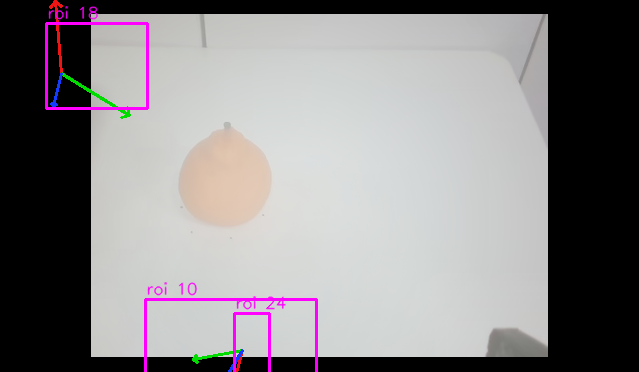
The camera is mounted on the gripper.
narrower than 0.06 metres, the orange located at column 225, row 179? no
